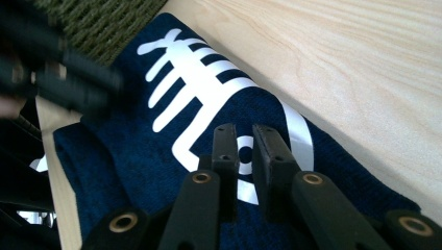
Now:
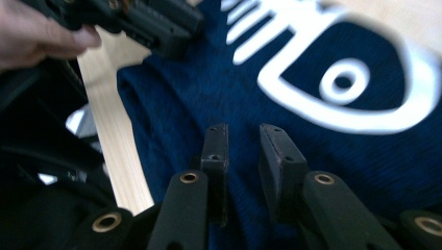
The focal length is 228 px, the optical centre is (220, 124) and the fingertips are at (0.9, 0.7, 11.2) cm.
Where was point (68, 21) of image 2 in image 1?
out of view
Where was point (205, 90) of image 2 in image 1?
[132, 158]
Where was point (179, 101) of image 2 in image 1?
[113, 166]
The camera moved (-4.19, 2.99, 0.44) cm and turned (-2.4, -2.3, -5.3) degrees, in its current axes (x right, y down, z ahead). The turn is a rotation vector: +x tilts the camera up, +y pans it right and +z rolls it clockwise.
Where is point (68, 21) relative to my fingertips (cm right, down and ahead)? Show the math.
In image 1: out of view, so can't triangulate
Depth ≈ 13.8 cm
Right of the camera ≈ -9.4 cm
Down from the camera ≈ -6.4 cm
Offset = (right, down, depth) − fingertips = (-9.4, -6.4, 13.8) − (0.9, 0.7, 11.2) = (-10.3, -7.1, 2.6) cm
Between the fingers? no
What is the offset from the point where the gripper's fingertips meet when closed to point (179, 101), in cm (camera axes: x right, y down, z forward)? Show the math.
In image 1: (113, 166)
Lens distortion: small
With the camera's turn undone = (113, 166) rotated by (2.4, 2.3, 5.3) degrees = (122, 146)
Disparity in x = 122 − 179 = -57 px
Pixels from centre = 122 − 220 = -98 px
Depth = (focal length × move right − pixels from centre × move ahead) ÷ disparity = (228 × (-4.19) − (-98) × 0.44) ÷ (-57) = (-955.32 − (-43.12)) ÷ (-57) = -912.2 ÷ (-57) = 16.0 cm
Right of the camera = (x − centre x) × depth ÷ focal length = (179 − 220) × 16.0 ÷ 228 = -2.9 cm
Down from the camera = (y − centre y) × depth ÷ focal length = (101 − 124) × 16.0 ÷ 228 = -1.6 cm
Offset = (right, down, depth) − fingertips = (-2.9, -1.6, 16.0) − (0.9, 0.7, 11.2) = (-3.8, -2.3, 4.8) cm
Between the fingers? no
